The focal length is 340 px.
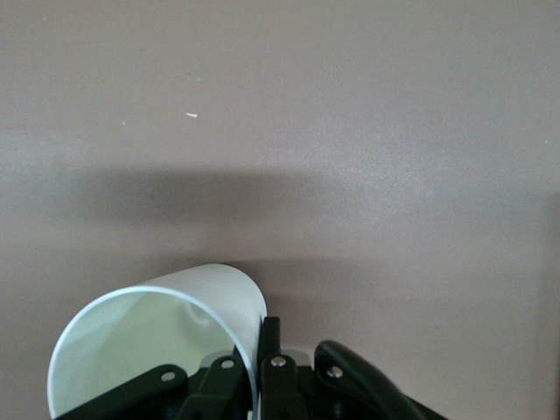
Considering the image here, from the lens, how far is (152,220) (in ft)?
0.65

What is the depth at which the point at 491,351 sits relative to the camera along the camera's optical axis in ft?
0.66

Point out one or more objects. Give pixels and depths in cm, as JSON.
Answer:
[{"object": "white cup", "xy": [157, 338], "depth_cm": 18.4}]

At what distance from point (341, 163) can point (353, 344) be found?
0.11 meters

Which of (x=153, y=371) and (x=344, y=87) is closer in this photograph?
(x=153, y=371)

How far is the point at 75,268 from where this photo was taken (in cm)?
19.9

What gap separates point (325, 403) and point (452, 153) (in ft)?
0.50

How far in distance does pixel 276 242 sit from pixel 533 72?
6.86 inches

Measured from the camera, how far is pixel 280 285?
19.9 cm

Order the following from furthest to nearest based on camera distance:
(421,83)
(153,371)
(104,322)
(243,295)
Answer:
1. (421,83)
2. (243,295)
3. (104,322)
4. (153,371)

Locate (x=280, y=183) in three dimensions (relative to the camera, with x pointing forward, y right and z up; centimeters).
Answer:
(19.5, -0.1, 1.6)

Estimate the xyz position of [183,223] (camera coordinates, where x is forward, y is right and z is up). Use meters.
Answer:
(0.197, -0.057, -0.007)

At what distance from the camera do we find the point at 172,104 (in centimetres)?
19.3

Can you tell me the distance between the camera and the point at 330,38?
0.621ft

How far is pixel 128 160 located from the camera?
0.639 feet

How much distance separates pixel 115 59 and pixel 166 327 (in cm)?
15.5

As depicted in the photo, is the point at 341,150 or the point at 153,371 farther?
the point at 341,150

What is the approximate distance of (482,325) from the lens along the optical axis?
0.20 meters
